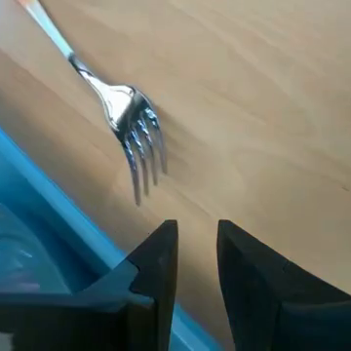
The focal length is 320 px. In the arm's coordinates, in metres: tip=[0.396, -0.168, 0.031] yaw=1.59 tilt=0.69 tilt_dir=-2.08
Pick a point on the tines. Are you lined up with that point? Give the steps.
Tines: pixel (144, 155)
Spot straight below the gripper: (230, 223)
Gap right in the image ≈ -0.042 m
Gap up in the image ≈ 0.030 m
Image right, in the arm's axes = (cos(yaw), sin(yaw)) = (cos(1.59), sin(1.59)) = (-0.019, 1.000)
Image up, in the arm's axes = (-sin(yaw), cos(yaw)) = (-1.000, -0.019)
Move = gap right · image right + gap up · image up = -0.042 · (-0.019, 1.000) + 0.030 · (-1.000, -0.019) = (-0.029, -0.043) m
Target = tip + move = (0.396, -0.168) + (-0.029, -0.043) = (0.367, -0.211) m
Length of the move = √((-0.029)² + (-0.043)²) = 0.052 m
Lined up (within 0.02 m)? 0.052 ≥ 0.02, so no
